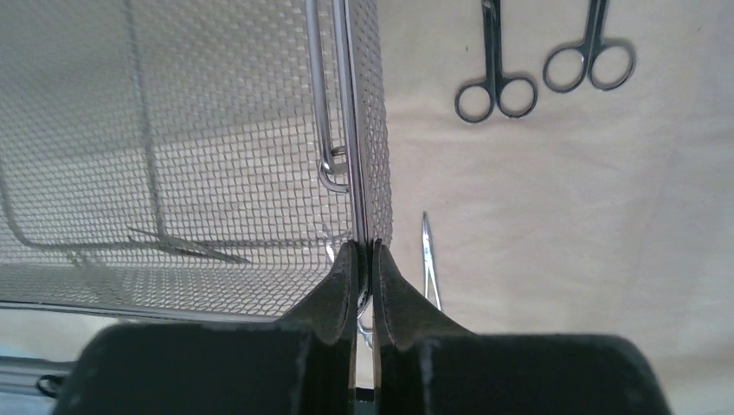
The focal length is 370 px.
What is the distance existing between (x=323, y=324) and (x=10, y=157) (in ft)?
1.37

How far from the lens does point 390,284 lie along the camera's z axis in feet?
0.33

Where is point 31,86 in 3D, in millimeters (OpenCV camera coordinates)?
(-278, -100, 304)

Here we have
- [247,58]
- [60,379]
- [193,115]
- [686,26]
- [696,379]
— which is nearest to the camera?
[686,26]

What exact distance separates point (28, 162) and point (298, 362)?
435mm

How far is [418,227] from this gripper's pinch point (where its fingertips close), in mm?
164

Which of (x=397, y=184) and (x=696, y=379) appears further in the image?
(x=696, y=379)

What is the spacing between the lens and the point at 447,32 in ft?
0.77

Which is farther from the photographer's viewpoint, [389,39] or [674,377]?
[674,377]

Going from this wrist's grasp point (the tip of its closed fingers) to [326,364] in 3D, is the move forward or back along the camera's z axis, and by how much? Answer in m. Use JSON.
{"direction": "back", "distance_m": 0.106}

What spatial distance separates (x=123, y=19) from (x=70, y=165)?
0.490 ft

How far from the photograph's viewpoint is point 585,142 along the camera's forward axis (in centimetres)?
25.1

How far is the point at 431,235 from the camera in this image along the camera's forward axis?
309 millimetres

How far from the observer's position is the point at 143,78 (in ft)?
0.93

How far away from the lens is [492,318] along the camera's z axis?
34.0 centimetres

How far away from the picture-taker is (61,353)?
508 mm

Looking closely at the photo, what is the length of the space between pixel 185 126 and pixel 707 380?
499 mm

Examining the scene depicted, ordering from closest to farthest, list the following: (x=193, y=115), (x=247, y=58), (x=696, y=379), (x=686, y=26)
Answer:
(x=686, y=26), (x=247, y=58), (x=193, y=115), (x=696, y=379)

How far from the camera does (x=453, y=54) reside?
24.0cm

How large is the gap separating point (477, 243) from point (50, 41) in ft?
1.21

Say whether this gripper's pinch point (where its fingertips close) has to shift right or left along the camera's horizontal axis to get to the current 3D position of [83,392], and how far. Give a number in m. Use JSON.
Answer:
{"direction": "left", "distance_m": 0.022}

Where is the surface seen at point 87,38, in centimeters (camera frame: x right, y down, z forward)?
(-21.1, -12.7, 27.6)

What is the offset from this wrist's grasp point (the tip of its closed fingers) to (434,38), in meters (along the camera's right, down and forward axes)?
(0.043, -0.125, 0.088)

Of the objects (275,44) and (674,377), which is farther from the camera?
(674,377)

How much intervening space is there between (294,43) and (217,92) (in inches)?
2.94

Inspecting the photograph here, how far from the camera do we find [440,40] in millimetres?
237

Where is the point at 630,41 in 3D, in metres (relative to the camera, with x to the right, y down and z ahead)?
(0.155, -0.098, 0.219)
